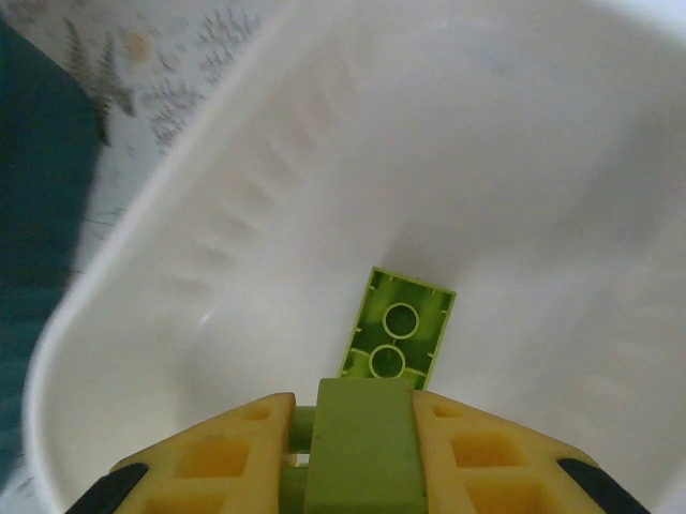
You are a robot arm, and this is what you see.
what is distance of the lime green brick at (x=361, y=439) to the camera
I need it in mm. 71 mm
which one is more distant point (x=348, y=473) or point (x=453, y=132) Point (x=453, y=132)
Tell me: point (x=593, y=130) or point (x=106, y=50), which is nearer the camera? Point (x=593, y=130)
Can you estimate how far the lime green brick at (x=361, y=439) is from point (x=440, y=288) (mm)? 88 mm
